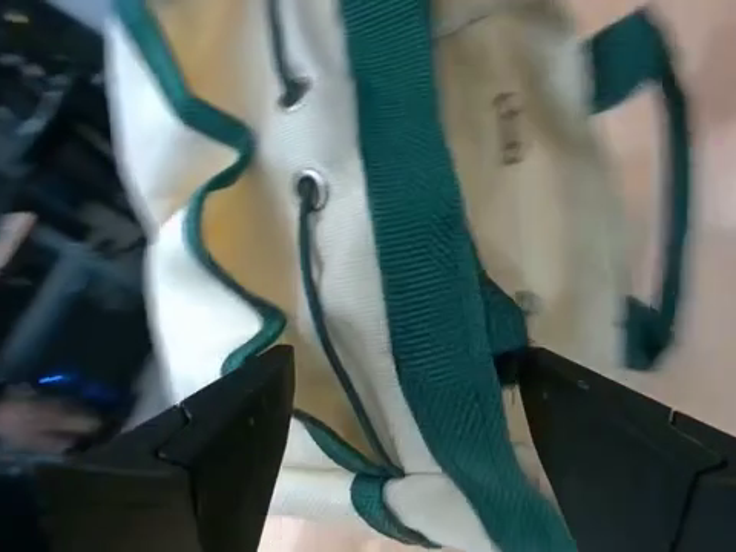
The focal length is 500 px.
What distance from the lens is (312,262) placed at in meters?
0.11

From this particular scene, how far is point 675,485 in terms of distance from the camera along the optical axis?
0.06 metres

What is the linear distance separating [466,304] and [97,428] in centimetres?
271.9

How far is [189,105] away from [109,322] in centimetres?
276.5

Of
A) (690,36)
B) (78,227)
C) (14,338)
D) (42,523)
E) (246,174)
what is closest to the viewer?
(42,523)

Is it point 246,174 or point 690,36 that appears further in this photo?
point 690,36

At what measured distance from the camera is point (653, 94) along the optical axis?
10.94 inches

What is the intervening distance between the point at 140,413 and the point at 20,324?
2.328 ft

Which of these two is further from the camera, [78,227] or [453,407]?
[78,227]

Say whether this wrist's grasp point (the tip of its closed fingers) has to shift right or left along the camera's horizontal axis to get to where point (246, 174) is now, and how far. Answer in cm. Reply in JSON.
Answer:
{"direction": "left", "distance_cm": 3.8}

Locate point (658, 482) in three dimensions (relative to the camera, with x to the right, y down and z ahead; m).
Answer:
(0.038, 0.027, 0.064)

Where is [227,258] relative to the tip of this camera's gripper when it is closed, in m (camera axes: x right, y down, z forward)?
(-0.043, -0.024, 0.013)

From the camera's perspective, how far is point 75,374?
2391mm

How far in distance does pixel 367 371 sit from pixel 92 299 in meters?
2.83

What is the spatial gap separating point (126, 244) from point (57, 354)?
700mm

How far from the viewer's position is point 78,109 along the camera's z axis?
2.48 meters

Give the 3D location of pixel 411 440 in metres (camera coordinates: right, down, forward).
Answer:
(0.010, 0.037, 0.112)

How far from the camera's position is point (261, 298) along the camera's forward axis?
0.404ft

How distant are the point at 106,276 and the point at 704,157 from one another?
2.86 meters

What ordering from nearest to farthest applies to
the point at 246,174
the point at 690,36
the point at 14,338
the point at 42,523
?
the point at 42,523, the point at 246,174, the point at 690,36, the point at 14,338

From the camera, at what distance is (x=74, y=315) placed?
2463 millimetres

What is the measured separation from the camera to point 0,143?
7.717ft

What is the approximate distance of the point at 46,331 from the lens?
2.38 meters

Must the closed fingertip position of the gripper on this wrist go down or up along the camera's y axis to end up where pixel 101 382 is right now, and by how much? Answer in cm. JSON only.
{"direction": "down", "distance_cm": 51.4}

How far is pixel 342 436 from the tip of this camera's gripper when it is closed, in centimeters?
2.7

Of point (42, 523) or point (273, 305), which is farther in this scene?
point (273, 305)

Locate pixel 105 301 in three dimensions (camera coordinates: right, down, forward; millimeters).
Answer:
(-1389, 134, 2582)
